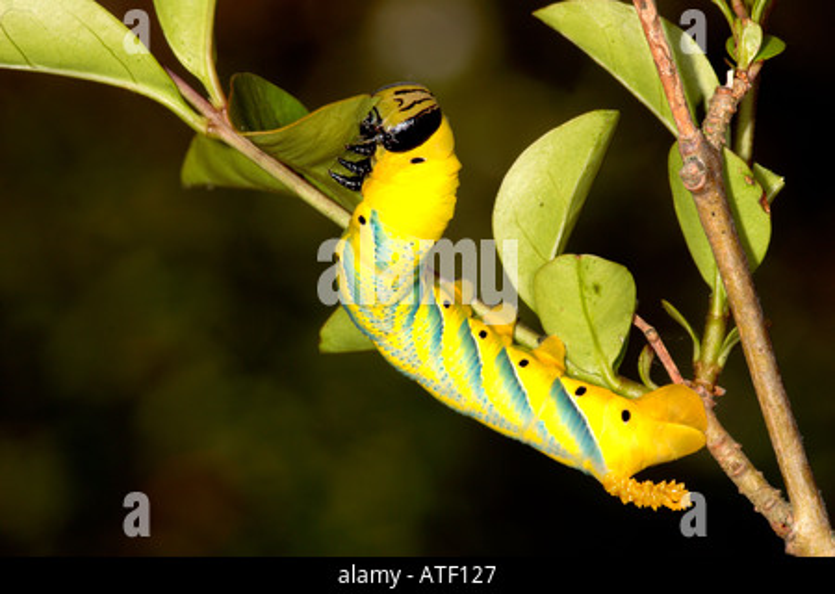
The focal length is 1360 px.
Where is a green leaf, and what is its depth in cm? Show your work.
Pixel: (548, 195)
Edges: (509, 277), (590, 112)
Size in pixels = √((590 - 509)² + (277 - 112)²) = 184 px
True size ≈ 3.8 cm
Distance = focal length · true size / size in pixels = 1360 · 3.8 / 184 = 28.1 cm
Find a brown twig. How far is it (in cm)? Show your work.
Pixel: (728, 448)
Edges: (637, 316), (787, 535)
Size in pixels = √((787 - 637)² + (535 - 316)²) = 265 px
True size ≈ 5.0 cm
Distance = focal length · true size / size in pixels = 1360 · 5.0 / 265 = 25.7 cm
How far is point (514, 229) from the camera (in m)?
0.28
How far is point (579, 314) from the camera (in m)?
0.27
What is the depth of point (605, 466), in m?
0.32
